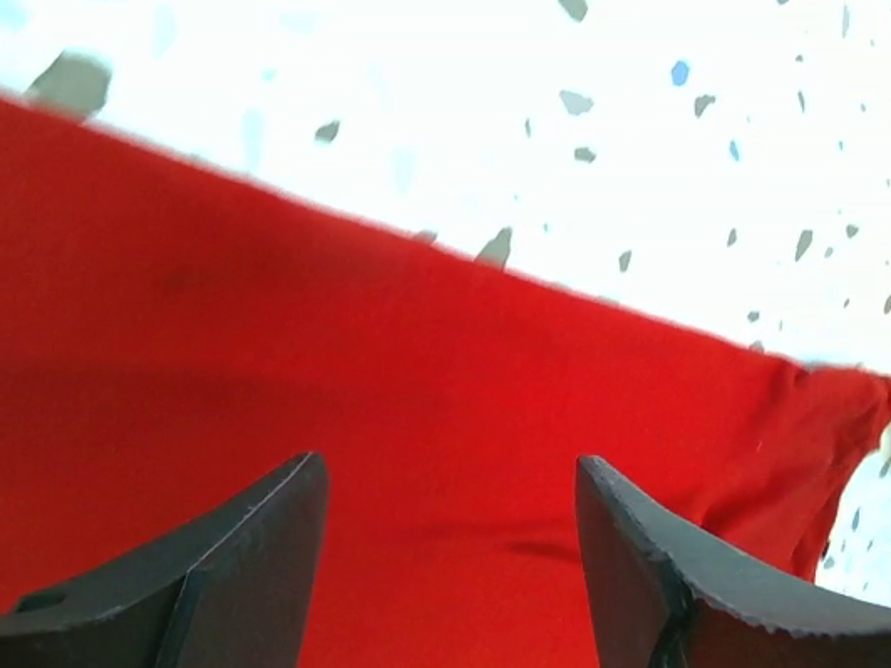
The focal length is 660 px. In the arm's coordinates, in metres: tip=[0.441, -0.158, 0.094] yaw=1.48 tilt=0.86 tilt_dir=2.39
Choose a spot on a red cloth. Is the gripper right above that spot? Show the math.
Red cloth: pixel (163, 328)
Going straight down, the gripper lands at: (313, 394)
Error right in the picture ≈ -0.042 m
Error up in the picture ≈ 0.025 m
Picture right, in the arm's axes = (cos(yaw), sin(yaw)) = (cos(1.48), sin(1.48)) = (0.091, 0.996)
Picture up, in the arm's axes = (-sin(yaw), cos(yaw)) = (-0.996, 0.091)
Move = error right × picture right + error up × picture up = -0.042 × (0.091, 0.996) + 0.025 × (-0.996, 0.091) = (-0.029, -0.040) m
New position = tip + move = (0.441, -0.158) + (-0.029, -0.040) = (0.412, -0.198) m
Distance to move = √((-0.029)² + (-0.040)²) = 0.049 m
Lined up (within 0.02 m)? 0.049 ≥ 0.02, so no
